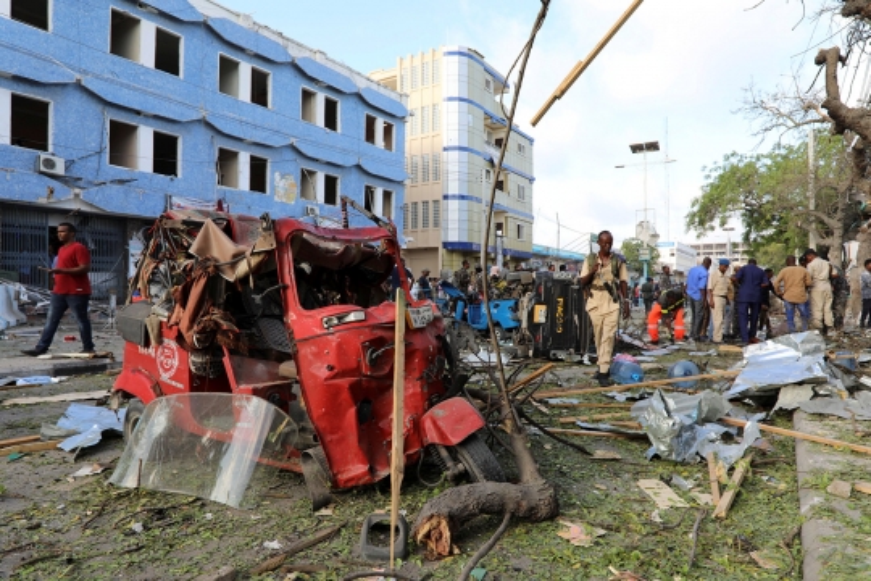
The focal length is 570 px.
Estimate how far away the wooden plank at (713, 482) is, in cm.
383.7
